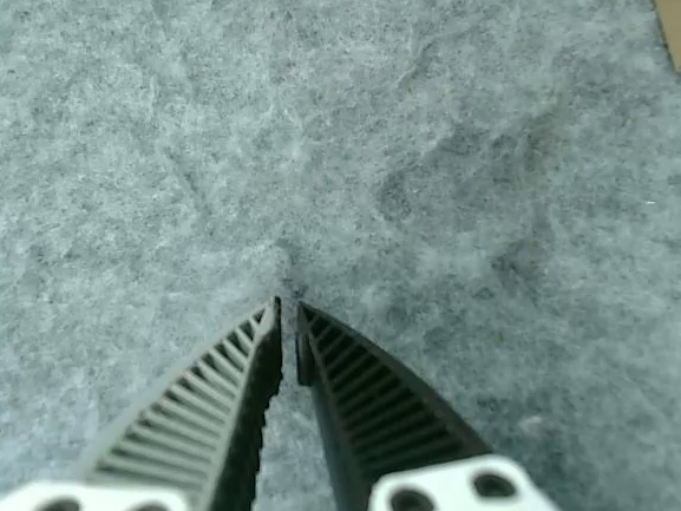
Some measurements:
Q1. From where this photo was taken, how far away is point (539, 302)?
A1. 0.146 metres

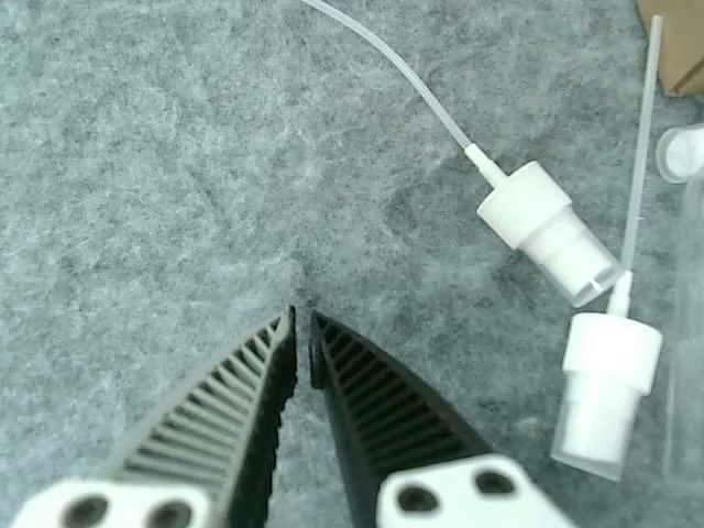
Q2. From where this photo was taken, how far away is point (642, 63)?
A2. 0.165 metres

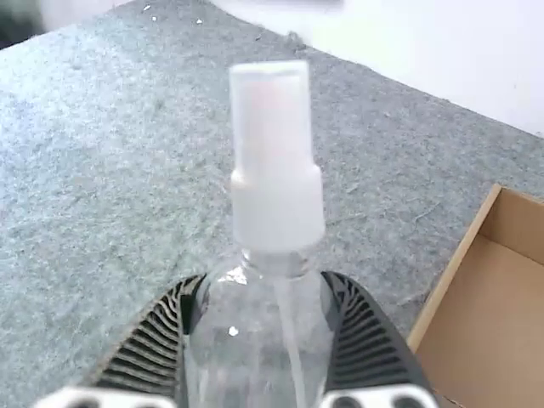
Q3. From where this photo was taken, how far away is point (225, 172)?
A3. 0.326 metres

